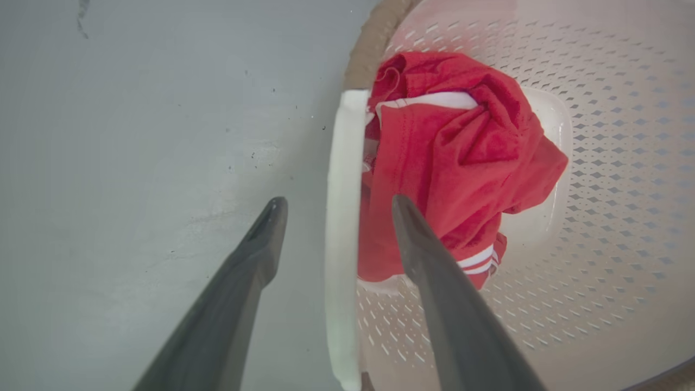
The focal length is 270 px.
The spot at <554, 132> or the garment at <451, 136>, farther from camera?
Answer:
The spot at <554, 132>.
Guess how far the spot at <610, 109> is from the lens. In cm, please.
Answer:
24.3 cm.
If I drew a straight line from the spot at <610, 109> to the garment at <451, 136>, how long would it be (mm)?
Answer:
206 mm.
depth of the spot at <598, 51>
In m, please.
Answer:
0.199 m.
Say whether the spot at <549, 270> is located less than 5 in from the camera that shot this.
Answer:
No.
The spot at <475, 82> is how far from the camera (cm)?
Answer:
17.5 cm.
